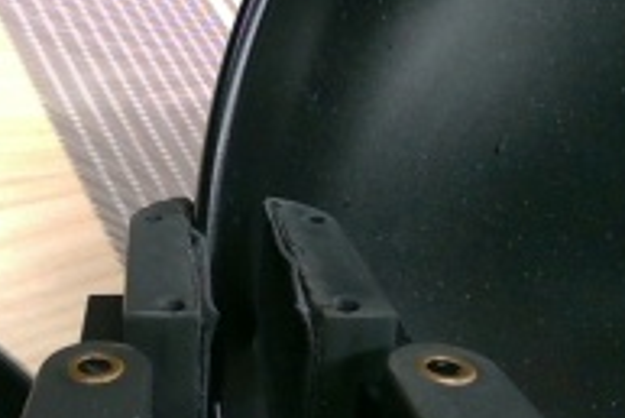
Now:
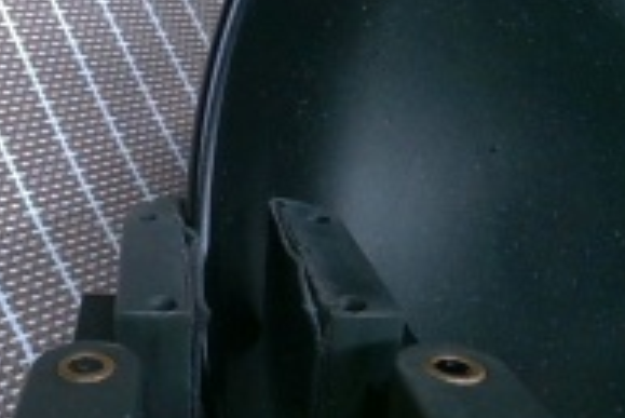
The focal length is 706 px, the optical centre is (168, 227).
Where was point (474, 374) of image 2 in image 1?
on the gripper
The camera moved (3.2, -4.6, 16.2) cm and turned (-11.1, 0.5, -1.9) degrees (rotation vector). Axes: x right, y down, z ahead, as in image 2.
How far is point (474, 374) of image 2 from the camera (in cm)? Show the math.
Same point in image 1: it moves with the camera, so can't triangulate
Depth by eye ≈ 7.0 cm
